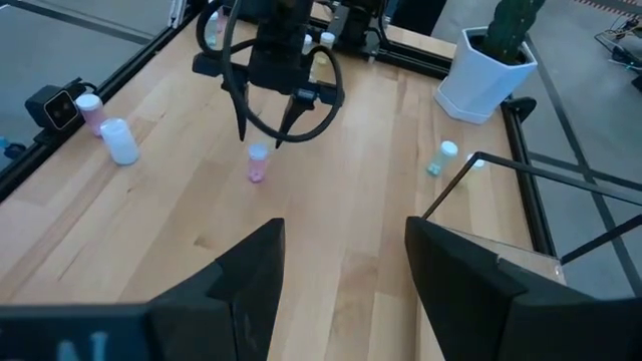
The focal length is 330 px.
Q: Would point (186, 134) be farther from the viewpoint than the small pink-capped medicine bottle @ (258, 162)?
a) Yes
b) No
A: a) Yes
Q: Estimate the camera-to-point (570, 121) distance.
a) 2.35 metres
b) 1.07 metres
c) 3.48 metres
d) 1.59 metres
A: a) 2.35 metres
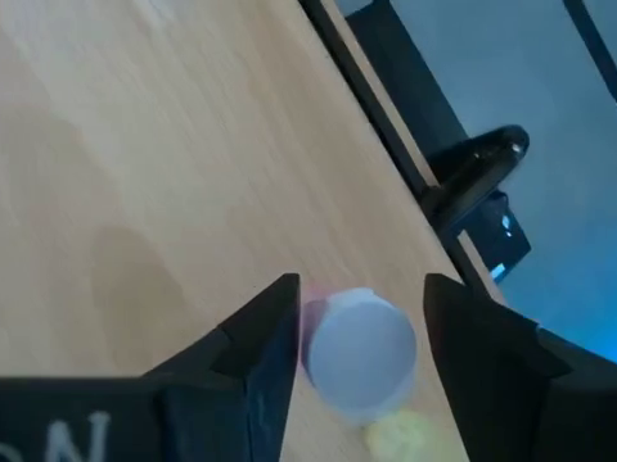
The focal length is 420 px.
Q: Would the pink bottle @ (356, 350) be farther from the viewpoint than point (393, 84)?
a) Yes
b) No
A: b) No
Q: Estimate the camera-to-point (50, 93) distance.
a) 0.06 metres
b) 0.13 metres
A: b) 0.13 metres
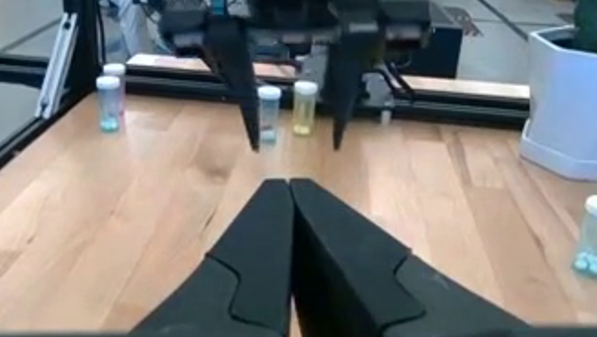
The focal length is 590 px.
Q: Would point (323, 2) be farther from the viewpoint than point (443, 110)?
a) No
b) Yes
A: a) No
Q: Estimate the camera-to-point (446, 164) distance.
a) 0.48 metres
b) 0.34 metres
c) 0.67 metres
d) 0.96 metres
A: c) 0.67 metres
